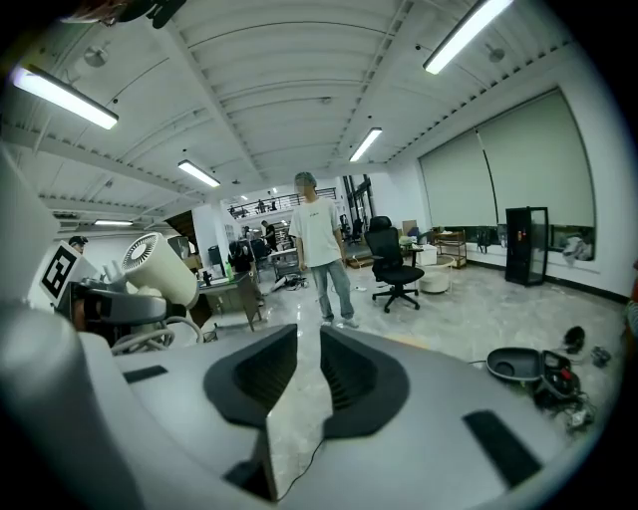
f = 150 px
Tell me which of the spot at (x=443, y=277) and the spot at (x=203, y=242) sits nearer to the lens.
It's the spot at (x=443, y=277).
Tell me which of the spot at (x=362, y=295) and the spot at (x=186, y=201) sits nearer to the lens.
It's the spot at (x=362, y=295).
Tell me which of the spot at (x=385, y=230) and the spot at (x=228, y=161) sits nearer to the lens.
It's the spot at (x=385, y=230).
How far is the spot at (x=327, y=165) from me, looking through this camera?
About 11.7 feet from the camera.
If you stretched a string from the spot at (x=228, y=161) straight to the spot at (x=327, y=165), how long would it be?
My estimate is 7.7 feet.
